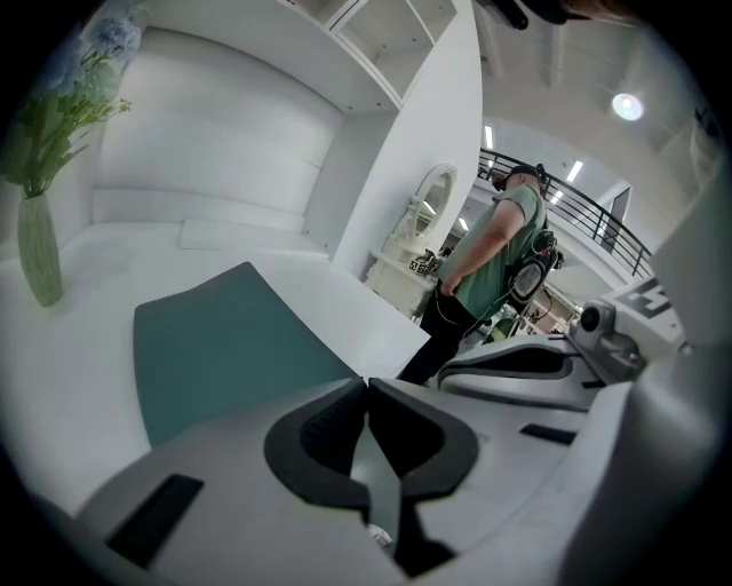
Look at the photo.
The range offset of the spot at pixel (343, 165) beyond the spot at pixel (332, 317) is 19.4 cm.
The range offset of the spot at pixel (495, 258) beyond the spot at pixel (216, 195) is 23.3 cm.
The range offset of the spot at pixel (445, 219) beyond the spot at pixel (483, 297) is 92.2 cm.
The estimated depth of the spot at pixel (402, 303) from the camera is 103.4 cm.
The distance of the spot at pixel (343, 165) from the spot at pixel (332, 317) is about 50.5 cm.
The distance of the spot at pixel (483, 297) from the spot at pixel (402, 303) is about 46.9 cm.
